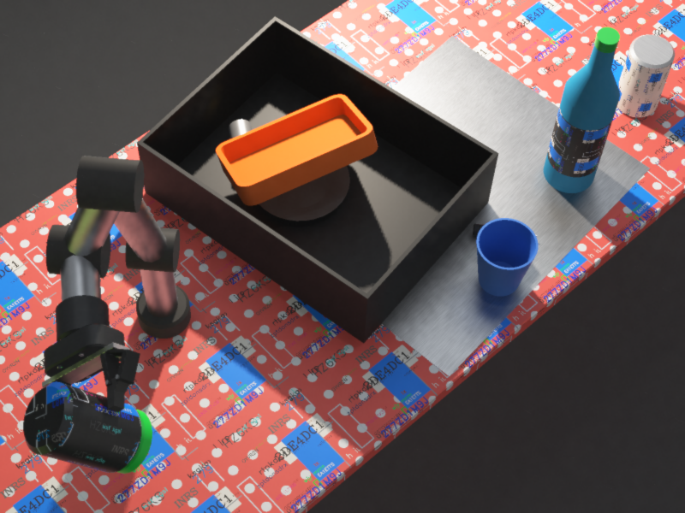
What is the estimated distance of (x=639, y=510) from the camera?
2.412 meters

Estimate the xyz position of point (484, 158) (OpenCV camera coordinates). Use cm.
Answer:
(19.8, -13.7, 187.2)

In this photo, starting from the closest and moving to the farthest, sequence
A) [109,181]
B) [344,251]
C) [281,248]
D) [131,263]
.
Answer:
[109,181] < [131,263] < [281,248] < [344,251]

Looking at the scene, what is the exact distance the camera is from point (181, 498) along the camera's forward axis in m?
1.695

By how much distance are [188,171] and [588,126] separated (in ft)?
1.904

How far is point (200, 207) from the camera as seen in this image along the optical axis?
1.856 meters

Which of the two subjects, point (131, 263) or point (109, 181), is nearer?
point (109, 181)

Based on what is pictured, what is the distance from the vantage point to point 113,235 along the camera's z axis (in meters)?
1.905

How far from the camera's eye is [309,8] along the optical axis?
3041 millimetres

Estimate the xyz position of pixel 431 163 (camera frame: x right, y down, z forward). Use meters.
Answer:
(0.130, -0.137, 1.968)

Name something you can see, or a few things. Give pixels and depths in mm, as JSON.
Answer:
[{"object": "jar", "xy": [86, 429], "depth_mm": 1318}, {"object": "bottle", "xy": [584, 119], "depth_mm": 1820}]

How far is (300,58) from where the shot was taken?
1999 millimetres

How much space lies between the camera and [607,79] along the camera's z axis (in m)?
1.783

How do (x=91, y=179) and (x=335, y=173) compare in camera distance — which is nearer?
(x=91, y=179)

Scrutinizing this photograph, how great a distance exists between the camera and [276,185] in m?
1.818

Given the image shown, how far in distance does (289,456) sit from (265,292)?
25.0 cm

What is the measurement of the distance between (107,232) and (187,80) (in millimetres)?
1535

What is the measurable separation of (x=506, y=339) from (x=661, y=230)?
39.90 inches
